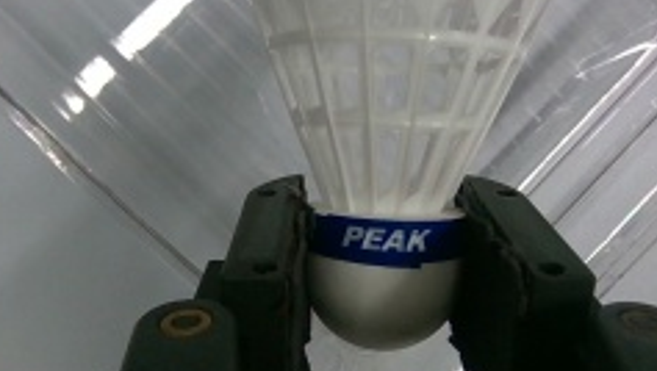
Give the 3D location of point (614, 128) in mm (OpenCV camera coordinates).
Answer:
(91, -18, 192)

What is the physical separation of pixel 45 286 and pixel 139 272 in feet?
0.09

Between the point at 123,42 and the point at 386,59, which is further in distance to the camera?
the point at 123,42

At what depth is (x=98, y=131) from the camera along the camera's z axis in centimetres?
18.0

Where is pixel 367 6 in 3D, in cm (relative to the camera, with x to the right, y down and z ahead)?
(0.4, -1.9, 6.5)

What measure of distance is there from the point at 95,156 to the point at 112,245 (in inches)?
1.06

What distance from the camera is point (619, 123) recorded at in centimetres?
19.2

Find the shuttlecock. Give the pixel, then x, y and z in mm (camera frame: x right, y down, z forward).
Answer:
[389,153], at (7, -4, 73)

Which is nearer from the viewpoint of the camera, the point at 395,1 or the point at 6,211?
the point at 395,1

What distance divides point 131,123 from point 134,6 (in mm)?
35

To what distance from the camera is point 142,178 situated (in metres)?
0.18

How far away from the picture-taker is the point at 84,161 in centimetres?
17.9

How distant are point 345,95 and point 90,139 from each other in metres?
0.13

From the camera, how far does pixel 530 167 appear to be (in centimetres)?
18.9

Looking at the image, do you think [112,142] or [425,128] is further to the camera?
[112,142]

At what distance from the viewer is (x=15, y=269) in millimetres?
178

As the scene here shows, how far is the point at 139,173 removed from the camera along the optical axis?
181mm

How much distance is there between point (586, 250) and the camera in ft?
0.62
